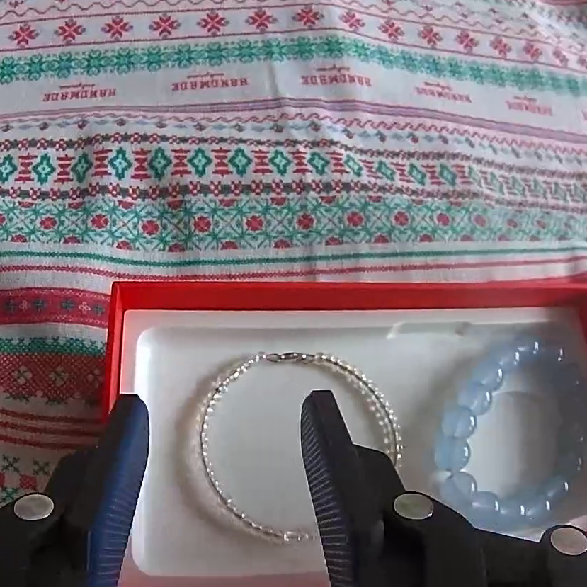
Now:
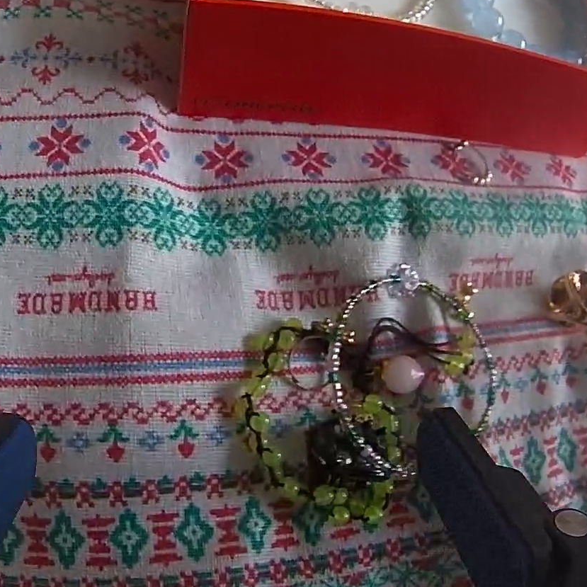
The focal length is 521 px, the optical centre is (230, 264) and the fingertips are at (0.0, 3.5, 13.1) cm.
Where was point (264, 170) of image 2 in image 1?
out of view
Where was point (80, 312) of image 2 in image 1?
out of view
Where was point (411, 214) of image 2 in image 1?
out of view
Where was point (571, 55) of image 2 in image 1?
[556, 487]
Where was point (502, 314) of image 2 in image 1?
out of view
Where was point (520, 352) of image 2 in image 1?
out of view
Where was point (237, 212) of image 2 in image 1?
out of view
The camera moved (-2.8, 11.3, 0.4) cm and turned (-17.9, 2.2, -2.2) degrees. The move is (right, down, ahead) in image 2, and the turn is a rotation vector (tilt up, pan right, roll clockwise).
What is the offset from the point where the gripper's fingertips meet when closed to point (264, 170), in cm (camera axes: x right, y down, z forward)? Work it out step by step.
Same point in image 1: out of view, so can't triangulate
Depth by eye ≈ 16.7 cm
Right of the camera = (x − centre x) × depth ÷ focal length = (264 − 230) × 16.7 ÷ 521 = 1.1 cm
Down from the camera = (y − centre y) × depth ÷ focal length = (170 − 264) × 16.7 ÷ 521 = -3.0 cm
Offset = (right, down, depth) − fingertips = (1.1, -3.0, 16.7) − (0.0, 3.5, 13.1) = (1.1, -6.5, 3.6) cm
Is that point where the fingertips would close? no
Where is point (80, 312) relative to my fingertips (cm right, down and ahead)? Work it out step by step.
Same point in image 1: out of view, so can't triangulate
Depth by eye ≈ 14.1 cm
Right of the camera ≈ -4.2 cm
Down from the camera ≈ 1.4 cm
Offset = (right, down, depth) − fingertips = (-4.2, 1.4, 14.1) − (0.0, 3.5, 13.1) = (-4.2, -2.1, 1.0) cm
Is that point where the fingertips would close? no
